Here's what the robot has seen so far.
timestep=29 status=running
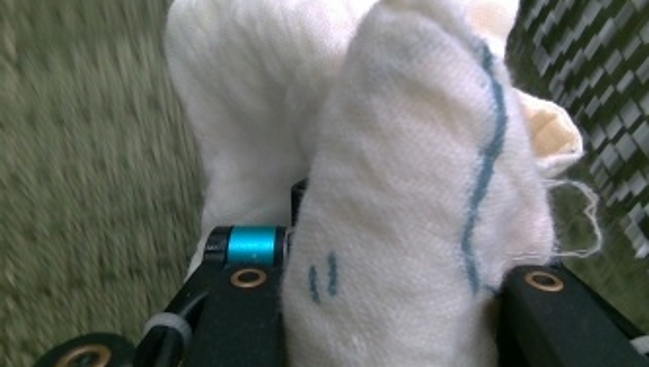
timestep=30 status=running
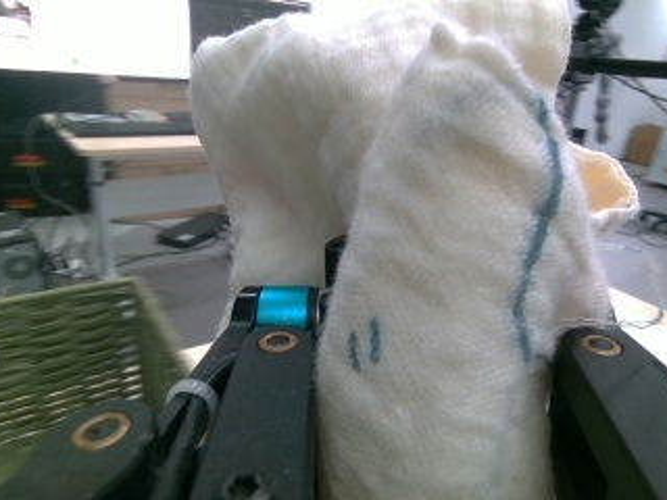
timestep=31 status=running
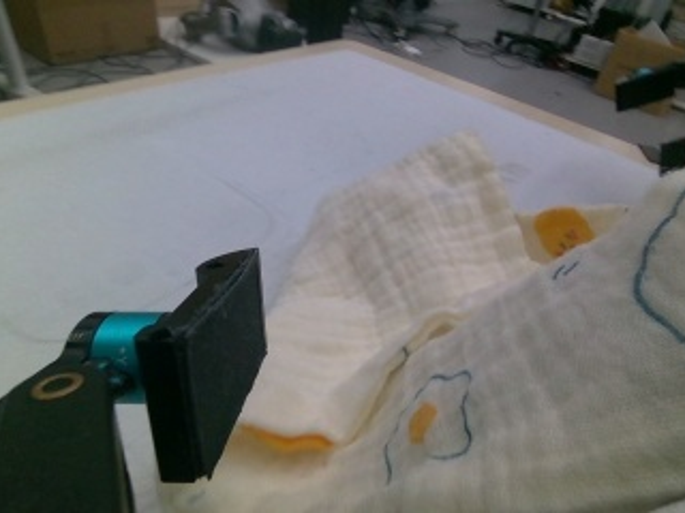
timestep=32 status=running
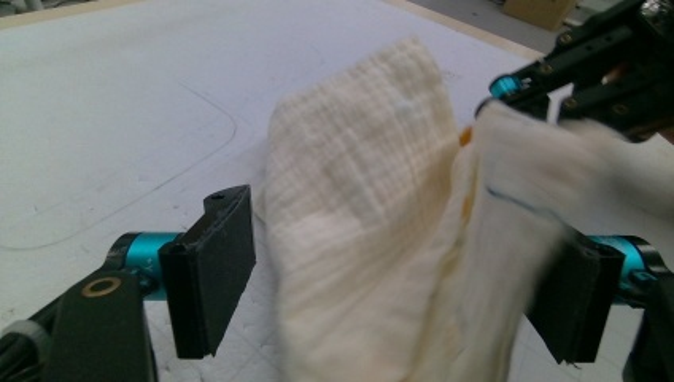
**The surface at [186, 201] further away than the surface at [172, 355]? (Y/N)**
Y

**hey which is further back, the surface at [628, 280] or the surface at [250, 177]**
the surface at [250, 177]

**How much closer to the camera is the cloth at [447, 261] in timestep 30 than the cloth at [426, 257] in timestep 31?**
13.7 cm

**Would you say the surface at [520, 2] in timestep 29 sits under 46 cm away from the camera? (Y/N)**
Y

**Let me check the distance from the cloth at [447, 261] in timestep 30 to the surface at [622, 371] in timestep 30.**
around 3.0 cm

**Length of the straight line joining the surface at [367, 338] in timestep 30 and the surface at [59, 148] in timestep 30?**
around 268.6 cm

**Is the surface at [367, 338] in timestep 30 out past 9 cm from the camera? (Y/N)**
N

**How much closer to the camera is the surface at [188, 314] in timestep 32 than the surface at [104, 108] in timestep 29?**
11.2 cm

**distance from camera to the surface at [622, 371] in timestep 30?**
around 6.3 cm

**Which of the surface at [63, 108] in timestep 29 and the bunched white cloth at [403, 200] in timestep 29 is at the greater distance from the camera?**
the surface at [63, 108] in timestep 29

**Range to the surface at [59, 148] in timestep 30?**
around 232.8 cm

